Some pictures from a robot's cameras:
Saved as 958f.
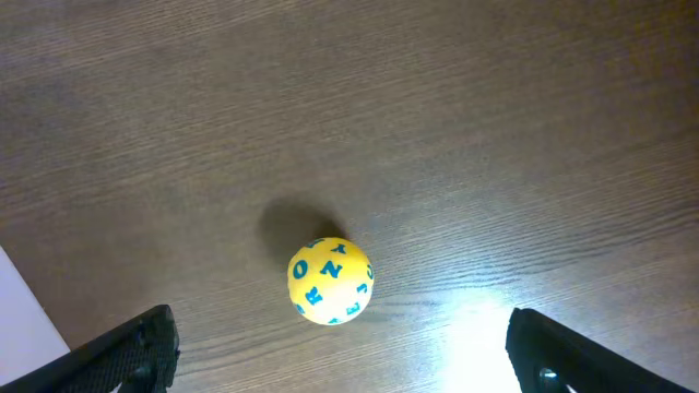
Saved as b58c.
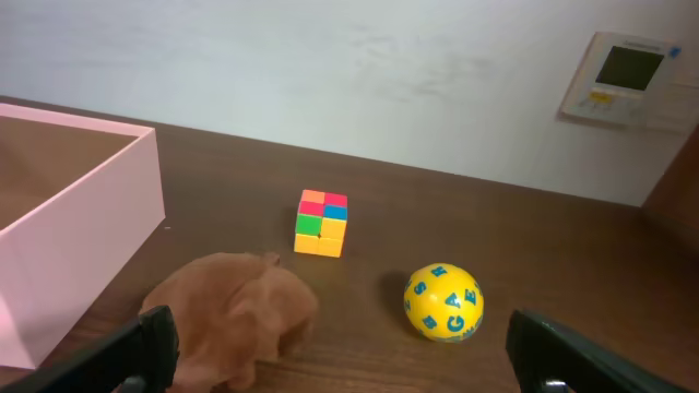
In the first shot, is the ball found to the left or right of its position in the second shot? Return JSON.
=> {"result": "left"}
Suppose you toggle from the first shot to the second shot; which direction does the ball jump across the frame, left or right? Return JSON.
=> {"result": "right"}
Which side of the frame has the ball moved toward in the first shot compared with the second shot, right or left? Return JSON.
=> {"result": "left"}
